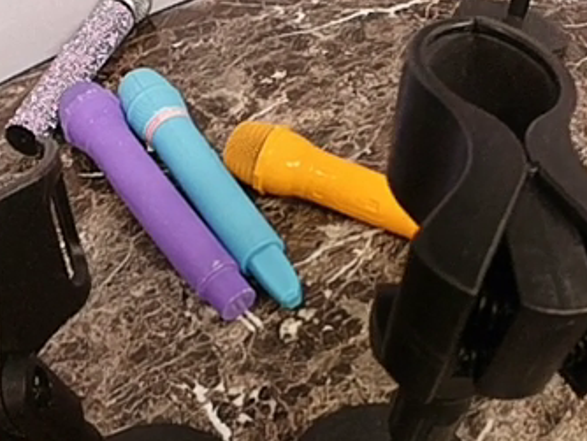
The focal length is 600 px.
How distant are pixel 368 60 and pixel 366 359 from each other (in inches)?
12.07

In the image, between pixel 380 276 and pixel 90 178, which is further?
pixel 90 178

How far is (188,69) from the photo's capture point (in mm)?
529

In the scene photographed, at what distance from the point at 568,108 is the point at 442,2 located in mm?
558

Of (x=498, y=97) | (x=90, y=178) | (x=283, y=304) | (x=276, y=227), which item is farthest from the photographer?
(x=90, y=178)

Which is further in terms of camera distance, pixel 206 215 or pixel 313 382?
pixel 206 215

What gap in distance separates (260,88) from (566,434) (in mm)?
363

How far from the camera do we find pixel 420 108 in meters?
0.135

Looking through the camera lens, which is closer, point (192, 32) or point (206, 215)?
point (206, 215)

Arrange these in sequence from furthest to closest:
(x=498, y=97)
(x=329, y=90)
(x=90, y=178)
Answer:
1. (x=329, y=90)
2. (x=90, y=178)
3. (x=498, y=97)

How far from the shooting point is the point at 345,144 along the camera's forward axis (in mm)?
465

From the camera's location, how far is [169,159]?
1.354ft

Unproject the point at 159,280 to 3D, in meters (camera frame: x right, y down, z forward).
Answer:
(-0.086, 0.037, 0.379)

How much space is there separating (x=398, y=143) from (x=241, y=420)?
0.219 meters

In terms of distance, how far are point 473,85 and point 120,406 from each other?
10.26 inches

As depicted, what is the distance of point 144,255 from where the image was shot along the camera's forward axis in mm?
392

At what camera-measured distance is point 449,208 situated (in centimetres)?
10.5

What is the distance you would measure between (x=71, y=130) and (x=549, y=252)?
39.5 cm

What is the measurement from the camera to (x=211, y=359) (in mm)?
343

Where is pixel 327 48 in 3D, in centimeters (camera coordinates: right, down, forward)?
(3.0, -16.3, 55.8)

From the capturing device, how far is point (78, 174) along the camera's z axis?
0.441 m

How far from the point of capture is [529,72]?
149 mm

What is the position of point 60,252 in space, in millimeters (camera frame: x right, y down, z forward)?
(-61, 7, 150)
